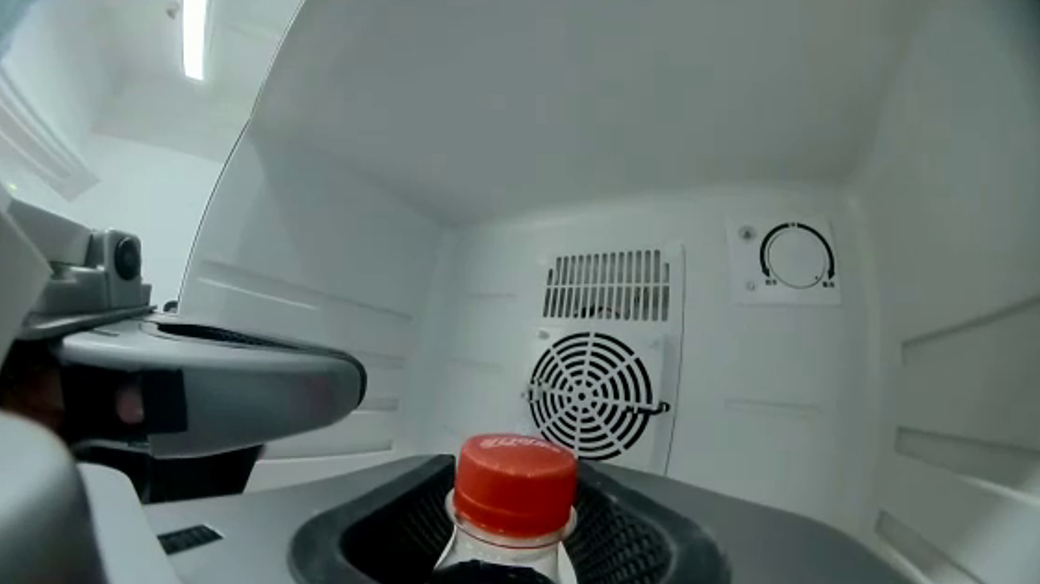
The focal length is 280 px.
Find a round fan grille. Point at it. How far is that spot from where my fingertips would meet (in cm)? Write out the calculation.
Where the fingertips would meet: pixel (493, 451), depth ≈ 10.7 cm
Round fan grille: pixel (594, 393), depth ≈ 18.4 cm
Ahead = object depth - fingertip depth = 18.4 - 10.7 = 7.7 cm
Right of the fingertips ≈ 6.4 cm
Down from the fingertips ≈ -0.2 cm
Straight-line distance = sqrt(ahead^2 + right^2 + down^2) = sqrt(7.7^2 + 6.4^2 + (-0.2)^2) = 10.0 cm
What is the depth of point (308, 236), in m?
0.188
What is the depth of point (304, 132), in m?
0.147
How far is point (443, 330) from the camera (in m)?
0.273
